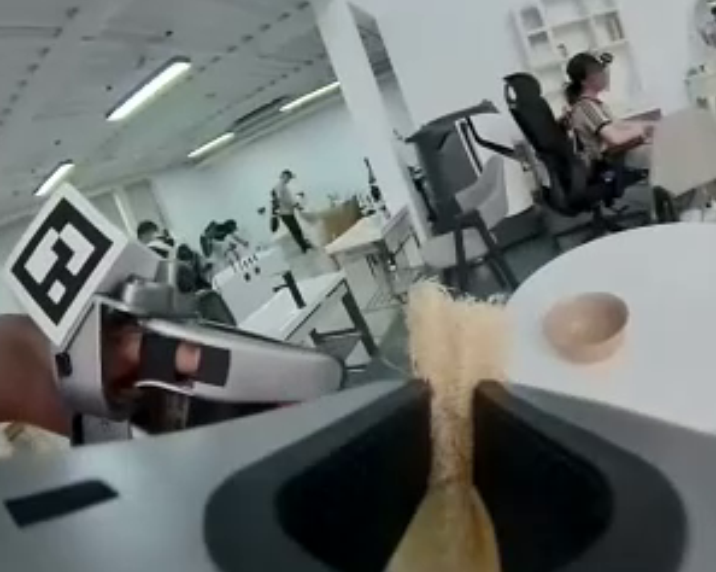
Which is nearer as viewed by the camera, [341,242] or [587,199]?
[587,199]

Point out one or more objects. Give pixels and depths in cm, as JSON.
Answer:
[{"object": "bowl", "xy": [589, 324], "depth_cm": 44.1}]

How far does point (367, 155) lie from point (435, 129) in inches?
30.12

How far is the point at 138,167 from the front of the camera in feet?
18.068

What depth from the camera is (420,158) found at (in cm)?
236.4

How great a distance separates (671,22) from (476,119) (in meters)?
2.271

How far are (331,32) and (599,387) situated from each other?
10.154 feet

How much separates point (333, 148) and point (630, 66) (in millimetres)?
3859

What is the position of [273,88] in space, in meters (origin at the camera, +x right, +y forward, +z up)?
(-1.326, 4.823, 2.736)

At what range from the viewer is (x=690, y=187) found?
0.830m

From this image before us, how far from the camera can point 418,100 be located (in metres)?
3.255

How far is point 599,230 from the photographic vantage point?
178.5 cm

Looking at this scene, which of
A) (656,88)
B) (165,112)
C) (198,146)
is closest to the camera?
(656,88)

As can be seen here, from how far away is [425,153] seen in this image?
2313mm

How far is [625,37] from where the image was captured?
2159 mm

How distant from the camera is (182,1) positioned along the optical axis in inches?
85.42

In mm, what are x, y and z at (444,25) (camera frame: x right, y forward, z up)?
(714, 2815, 2444)

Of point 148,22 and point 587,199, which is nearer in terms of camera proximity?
point 587,199
